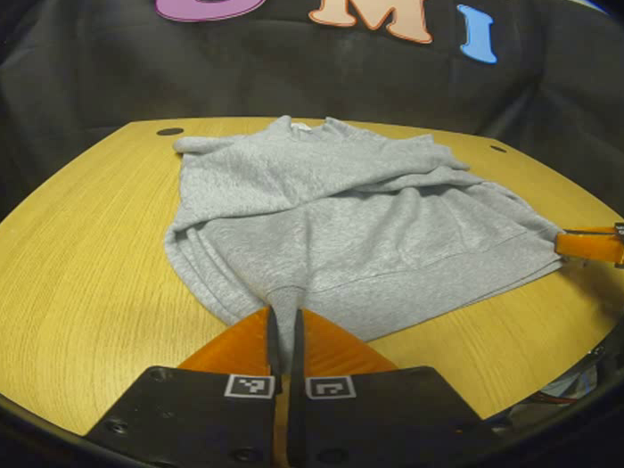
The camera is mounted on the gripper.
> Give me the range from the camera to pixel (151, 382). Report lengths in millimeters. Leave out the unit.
66
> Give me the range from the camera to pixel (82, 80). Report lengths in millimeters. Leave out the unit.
414
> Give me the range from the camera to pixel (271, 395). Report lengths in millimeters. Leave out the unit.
70
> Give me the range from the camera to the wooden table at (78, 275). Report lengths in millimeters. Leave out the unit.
167
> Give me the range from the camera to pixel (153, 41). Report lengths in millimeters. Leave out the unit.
434
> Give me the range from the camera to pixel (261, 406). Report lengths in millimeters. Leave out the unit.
65
